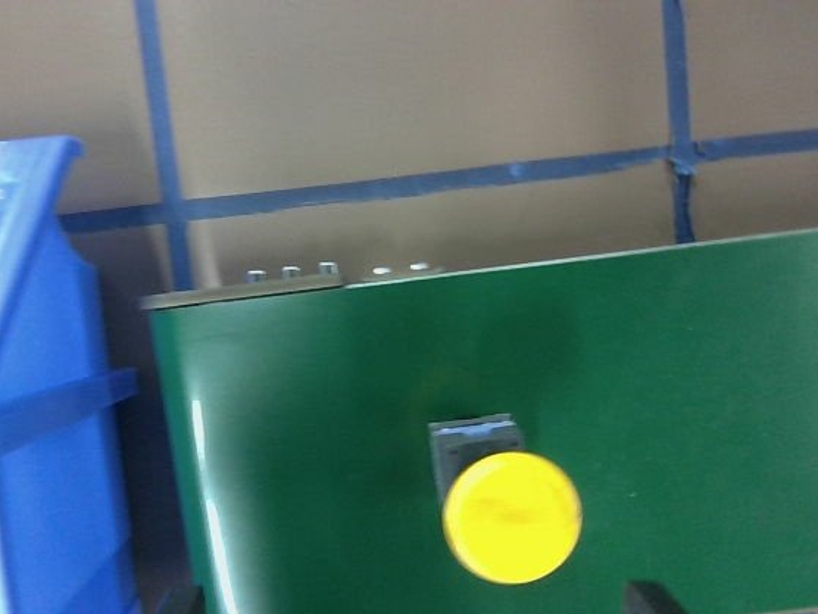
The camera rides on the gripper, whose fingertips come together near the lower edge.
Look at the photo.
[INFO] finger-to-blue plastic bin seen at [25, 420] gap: 14.5 centimeters
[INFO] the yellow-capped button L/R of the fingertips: right
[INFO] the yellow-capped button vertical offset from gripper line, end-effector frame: 0.5 centimeters up
